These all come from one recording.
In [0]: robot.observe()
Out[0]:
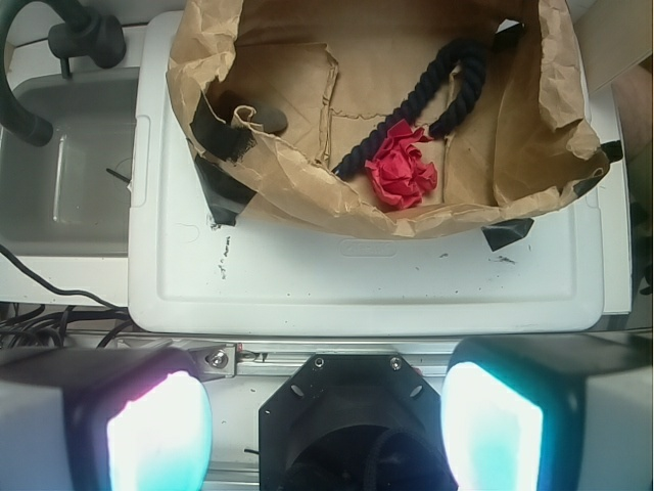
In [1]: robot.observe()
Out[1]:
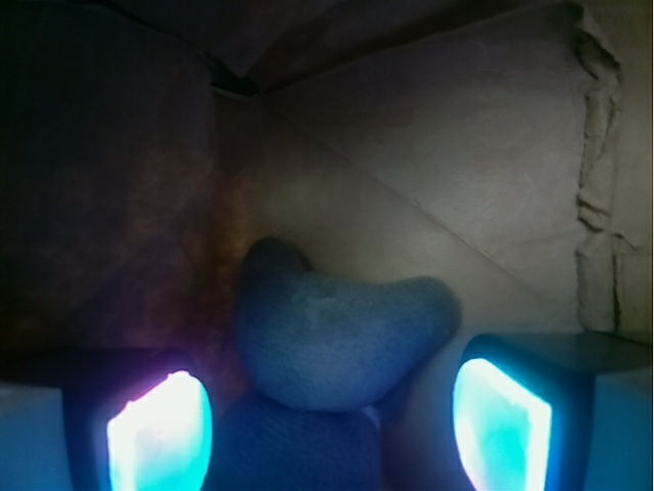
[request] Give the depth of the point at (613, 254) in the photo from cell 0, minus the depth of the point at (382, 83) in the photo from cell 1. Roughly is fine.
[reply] 181 mm
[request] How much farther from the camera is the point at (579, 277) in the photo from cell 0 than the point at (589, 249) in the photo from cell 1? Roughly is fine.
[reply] 198 mm
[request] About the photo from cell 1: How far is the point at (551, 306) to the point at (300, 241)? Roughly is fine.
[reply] 71 mm
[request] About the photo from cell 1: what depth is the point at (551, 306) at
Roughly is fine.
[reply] 80 mm
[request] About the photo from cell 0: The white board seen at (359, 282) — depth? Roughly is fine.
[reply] 283 mm
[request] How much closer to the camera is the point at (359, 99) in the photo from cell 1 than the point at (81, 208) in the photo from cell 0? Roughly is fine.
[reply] 214 mm
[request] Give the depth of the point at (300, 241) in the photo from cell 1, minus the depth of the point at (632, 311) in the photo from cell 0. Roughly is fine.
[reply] -163 mm
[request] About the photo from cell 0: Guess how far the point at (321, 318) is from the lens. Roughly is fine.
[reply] 282 mm
